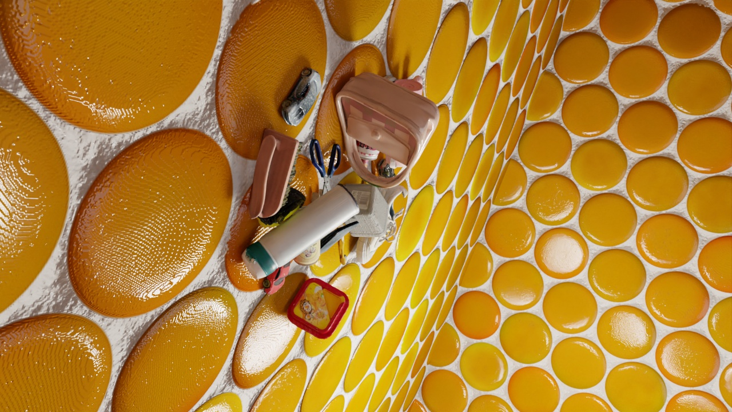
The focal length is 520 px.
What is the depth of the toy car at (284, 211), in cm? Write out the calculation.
Edges: (263, 226), (299, 190)
True size parallel to the image plane ≈ 9.0 cm
Apparent size = √((299 - 263)² + (226 - 190)²) = 51 px
Depth = focal length × true size / apparent size = 520 × 9.0 / 51 = 91.8 cm
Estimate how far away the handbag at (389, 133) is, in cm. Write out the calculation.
Edges: (335, 97), (423, 150)
True size parallel to the image plane ≈ 20.6 cm
Apparent size = √((423 - 335)² + (150 - 97)²) = 103 px
Depth = focal length × true size / apparent size = 520 × 20.6 / 103 = 104.0 cm
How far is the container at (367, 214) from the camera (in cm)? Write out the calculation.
Edges: (366, 184), (366, 237)
True size parallel to the image plane ≈ 12.1 cm
Apparent size = 237 - 184 = 53 px
Depth = focal length × true size / apparent size = 520 × 12.1 / 53 = 118.7 cm
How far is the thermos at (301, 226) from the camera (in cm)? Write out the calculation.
Edges: (247, 268), (352, 196)
True size parallel to the image plane ≈ 22.9 cm
Apparent size = √((352 - 247)² + (268 - 196)²) = 127 px
Depth = focal length × true size / apparent size = 520 × 22.9 / 127 = 93.8 cm
